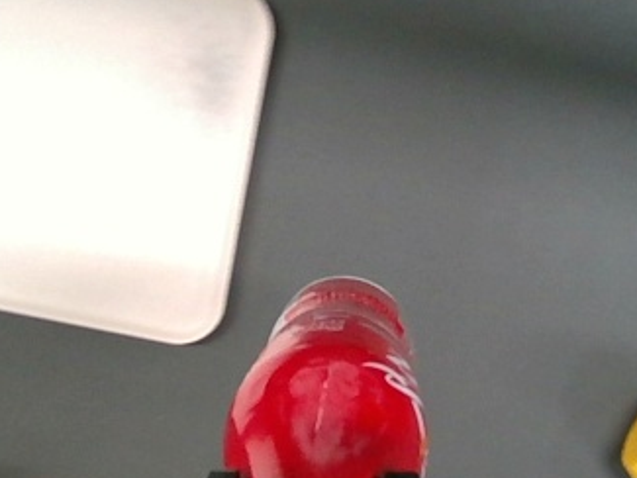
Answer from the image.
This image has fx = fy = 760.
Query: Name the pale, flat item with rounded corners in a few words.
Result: A white or silver tray
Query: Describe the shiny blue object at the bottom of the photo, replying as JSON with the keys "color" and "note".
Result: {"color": "red", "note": "The shiny object at the bottom is red, not blue."}
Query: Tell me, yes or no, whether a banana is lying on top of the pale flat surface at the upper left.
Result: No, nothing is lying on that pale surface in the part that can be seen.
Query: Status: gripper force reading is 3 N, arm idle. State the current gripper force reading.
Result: The gripper force reading is 3 N.
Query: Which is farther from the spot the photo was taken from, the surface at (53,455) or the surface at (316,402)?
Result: I think the surface at (53,455).
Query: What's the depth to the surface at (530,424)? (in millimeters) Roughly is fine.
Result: Looks like 579 millimetres.
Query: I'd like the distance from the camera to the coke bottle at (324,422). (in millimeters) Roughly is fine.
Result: Roughly 158 millimetres from the viewpoint.
